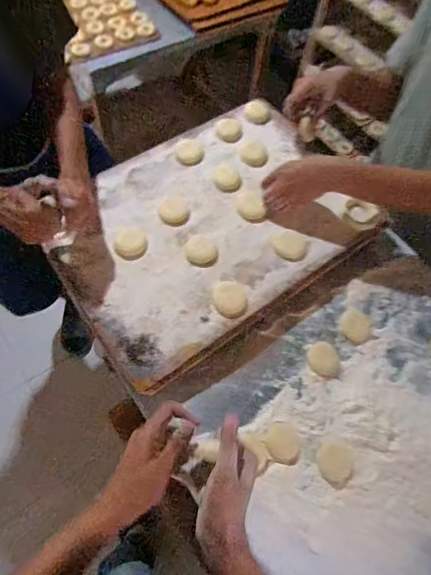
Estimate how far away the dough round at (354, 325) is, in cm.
76.4
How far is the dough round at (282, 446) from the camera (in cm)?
66.6
